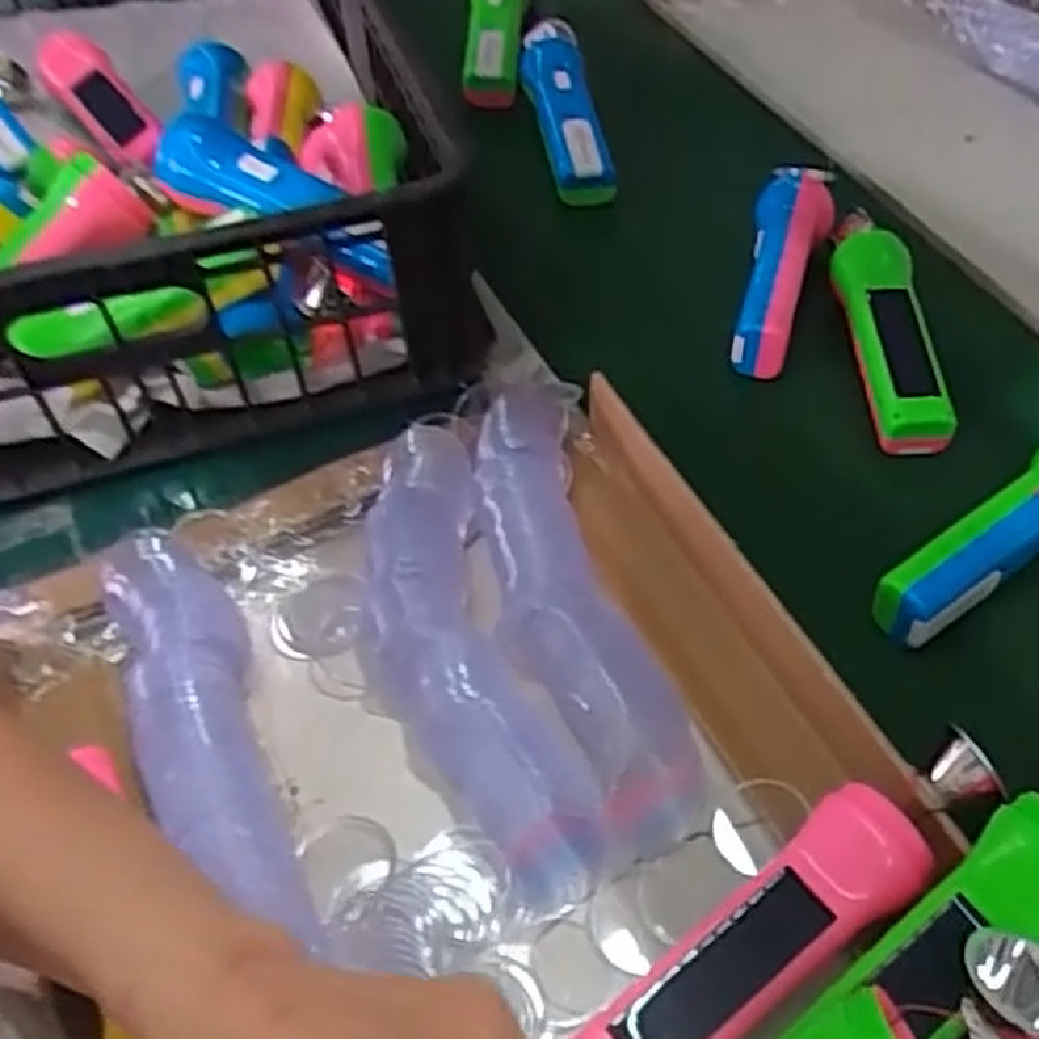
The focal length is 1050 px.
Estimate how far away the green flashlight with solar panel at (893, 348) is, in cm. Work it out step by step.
Edges: (854, 211), (923, 454)
Real span ≈ 15.9 cm
Span in pixels = √((923 - 854)² + (454 - 211)²) = 253 px
Distance = focal length × real span / span in pixels = 1050 × 15.9 / 253 = 66.0 cm
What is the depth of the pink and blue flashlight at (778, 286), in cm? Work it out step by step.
Edges: (803, 167), (765, 380)
Real span ≈ 14.3 cm
Span in pixels = √((803 - 765)² + (380 - 167)²) = 216 px
Distance = focal length × real span / span in pixels = 1050 × 14.3 / 216 = 69.5 cm
